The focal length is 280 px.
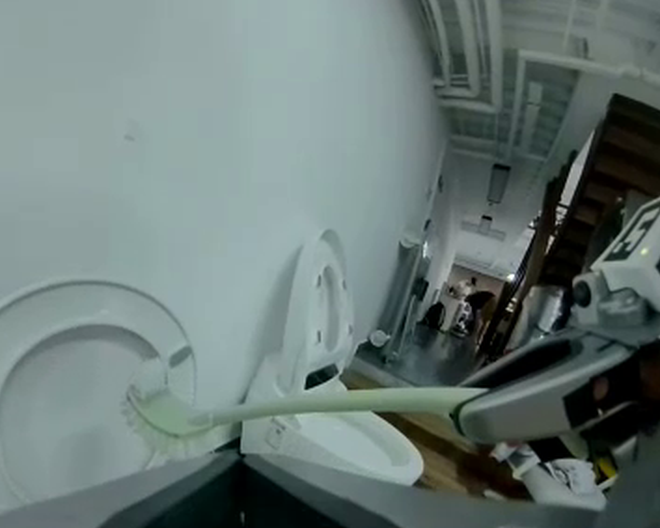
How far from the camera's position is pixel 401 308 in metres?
2.328

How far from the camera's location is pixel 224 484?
0.074m

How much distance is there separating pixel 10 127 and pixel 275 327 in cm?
96.1

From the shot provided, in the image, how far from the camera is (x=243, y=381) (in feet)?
3.095

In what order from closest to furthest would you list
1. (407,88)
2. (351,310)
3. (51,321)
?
(51,321), (351,310), (407,88)

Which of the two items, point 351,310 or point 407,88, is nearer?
point 351,310

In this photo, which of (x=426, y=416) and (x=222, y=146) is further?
(x=426, y=416)

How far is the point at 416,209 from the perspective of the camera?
8.207ft

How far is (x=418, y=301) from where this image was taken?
244.8 centimetres

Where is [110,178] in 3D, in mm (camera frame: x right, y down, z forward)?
(-385, -180, 414)

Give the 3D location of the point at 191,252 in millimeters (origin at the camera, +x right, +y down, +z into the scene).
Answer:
(-326, -36, 621)

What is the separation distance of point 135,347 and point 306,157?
0.829m

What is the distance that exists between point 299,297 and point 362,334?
1.327 meters

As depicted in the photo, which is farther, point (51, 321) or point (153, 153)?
point (153, 153)

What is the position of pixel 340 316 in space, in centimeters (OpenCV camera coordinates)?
(4.5, 20.3, 112.7)

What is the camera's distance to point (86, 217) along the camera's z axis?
38.3 cm

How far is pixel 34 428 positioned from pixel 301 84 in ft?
3.454

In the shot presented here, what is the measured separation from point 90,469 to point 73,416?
0.336ft

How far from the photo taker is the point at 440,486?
3.919 feet

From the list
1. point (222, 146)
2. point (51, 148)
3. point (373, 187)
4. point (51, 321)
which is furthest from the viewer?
point (373, 187)

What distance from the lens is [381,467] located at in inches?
30.18

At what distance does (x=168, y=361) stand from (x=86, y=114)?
1.488 feet

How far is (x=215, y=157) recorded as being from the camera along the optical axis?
2.063ft
